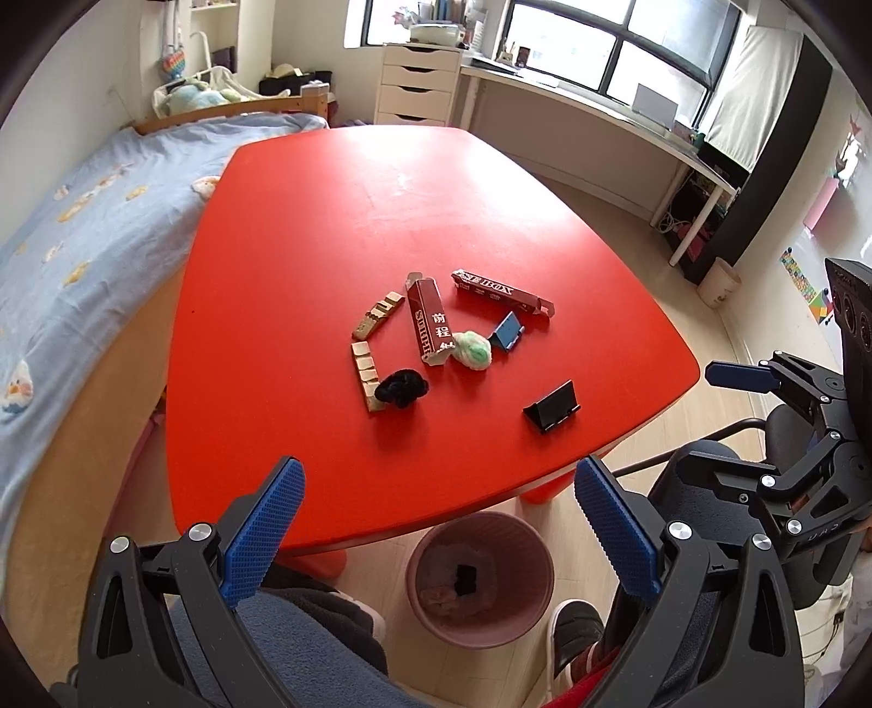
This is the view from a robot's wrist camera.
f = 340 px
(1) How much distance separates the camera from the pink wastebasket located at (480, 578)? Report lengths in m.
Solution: Approximately 0.538 meters.
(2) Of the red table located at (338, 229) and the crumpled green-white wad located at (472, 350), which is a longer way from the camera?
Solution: The red table, I'd say.
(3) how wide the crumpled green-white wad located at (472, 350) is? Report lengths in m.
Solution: Just about 0.027 meters.
